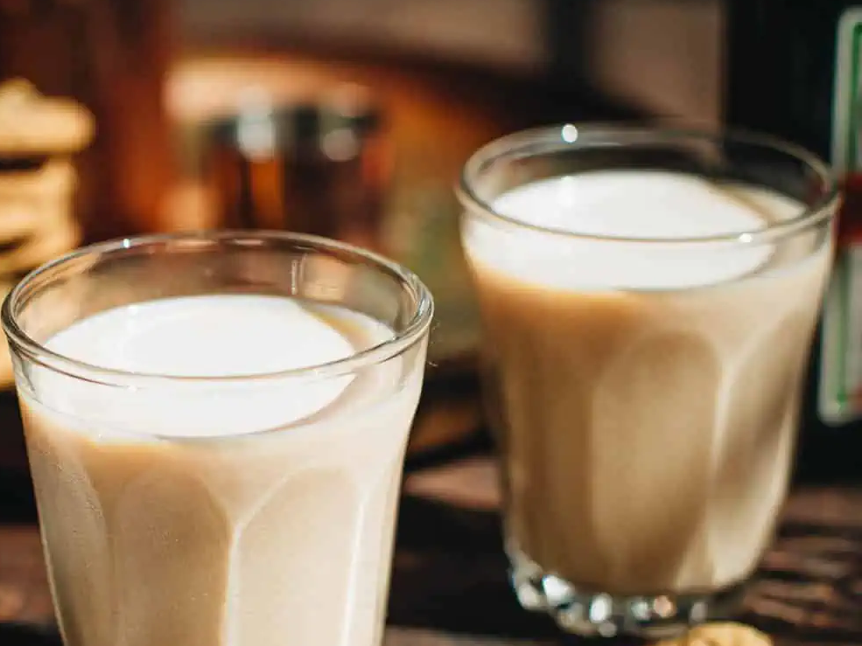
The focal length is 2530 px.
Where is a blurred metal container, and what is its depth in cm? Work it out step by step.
Location: (300, 167)
Edges: (204, 163), (390, 170)
Size in pixels = √((390 − 204)² + (170 − 163)²) = 186 px
Actual size ≈ 4.9 cm
Depth = focal length × actual size / size in pixels = 2530 × 4.9 / 186 = 66.7 cm
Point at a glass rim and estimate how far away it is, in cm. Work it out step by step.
Location: (203, 244)
Edges: (1, 310), (432, 301)
Size in pixels = √((432 − 1)² + (310 − 301)²) = 431 px
Actual size ≈ 7.5 cm
Depth = focal length × actual size / size in pixels = 2530 × 7.5 / 431 = 44.0 cm
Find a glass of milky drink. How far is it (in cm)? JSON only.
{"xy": [220, 497], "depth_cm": 42.1}
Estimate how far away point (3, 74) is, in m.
0.633
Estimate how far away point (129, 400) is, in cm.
42.1
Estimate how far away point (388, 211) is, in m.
0.680
